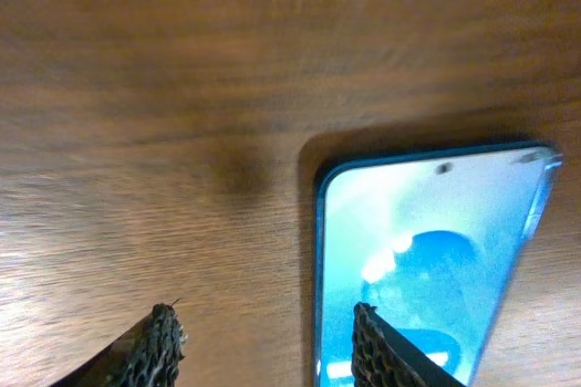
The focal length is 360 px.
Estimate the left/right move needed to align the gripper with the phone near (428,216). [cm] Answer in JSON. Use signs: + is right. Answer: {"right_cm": 4.8}
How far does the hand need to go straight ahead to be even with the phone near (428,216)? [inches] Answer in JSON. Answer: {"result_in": 1.0}
